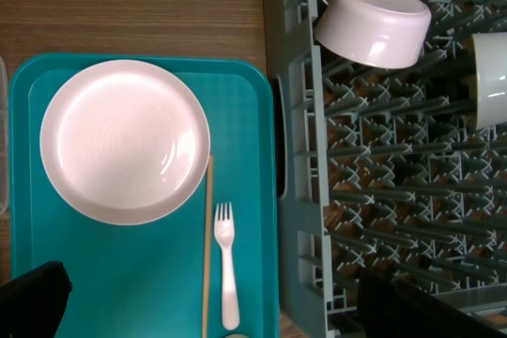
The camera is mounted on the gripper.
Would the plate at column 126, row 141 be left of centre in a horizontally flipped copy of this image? no
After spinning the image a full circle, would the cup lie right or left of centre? right
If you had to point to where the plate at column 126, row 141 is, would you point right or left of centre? left
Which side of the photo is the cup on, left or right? right
